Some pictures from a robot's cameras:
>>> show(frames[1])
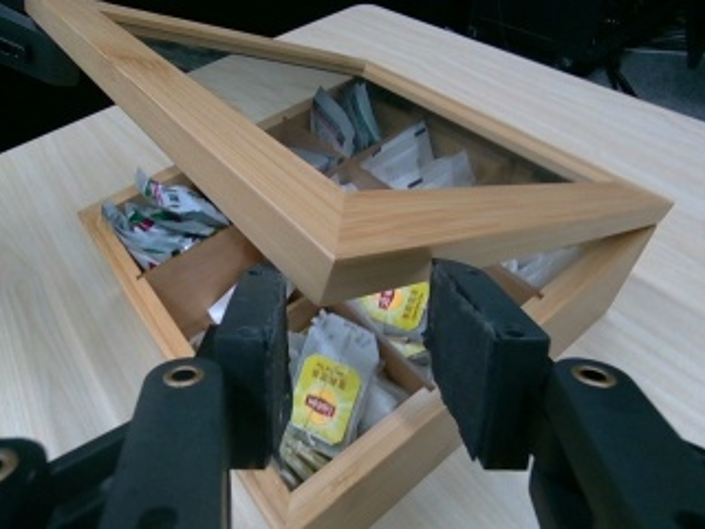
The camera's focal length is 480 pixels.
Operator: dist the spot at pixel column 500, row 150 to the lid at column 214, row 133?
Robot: That's roughly 22 centimeters.
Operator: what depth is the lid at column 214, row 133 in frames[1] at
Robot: It's roughly 12 centimeters from the lens.
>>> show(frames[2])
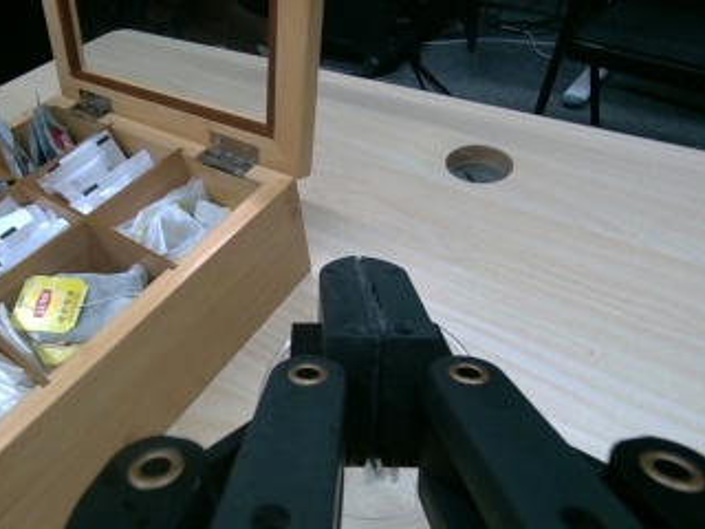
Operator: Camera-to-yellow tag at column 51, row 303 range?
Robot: That's 22 centimeters.
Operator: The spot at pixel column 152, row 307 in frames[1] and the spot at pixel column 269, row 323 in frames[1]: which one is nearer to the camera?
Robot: The nearer one is the spot at pixel column 269, row 323 in frames[1].
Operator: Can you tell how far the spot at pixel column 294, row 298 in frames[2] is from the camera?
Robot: Estimated at 30 centimeters.
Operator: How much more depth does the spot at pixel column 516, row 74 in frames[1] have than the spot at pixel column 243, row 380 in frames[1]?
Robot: 44 centimeters farther.
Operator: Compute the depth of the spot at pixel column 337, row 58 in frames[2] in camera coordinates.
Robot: Maybe 183 centimeters.
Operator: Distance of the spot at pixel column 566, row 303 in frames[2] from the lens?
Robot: The spot at pixel column 566, row 303 in frames[2] sits about 28 centimeters away.
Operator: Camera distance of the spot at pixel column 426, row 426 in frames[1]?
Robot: About 19 centimeters from the camera.
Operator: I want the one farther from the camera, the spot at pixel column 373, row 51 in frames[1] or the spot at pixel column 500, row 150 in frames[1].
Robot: My answer is the spot at pixel column 373, row 51 in frames[1].
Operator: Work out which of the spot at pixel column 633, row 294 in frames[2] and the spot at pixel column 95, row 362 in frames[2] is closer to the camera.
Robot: The spot at pixel column 95, row 362 in frames[2] is closest.
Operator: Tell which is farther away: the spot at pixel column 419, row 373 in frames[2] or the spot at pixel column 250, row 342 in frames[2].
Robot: Probably the spot at pixel column 250, row 342 in frames[2].
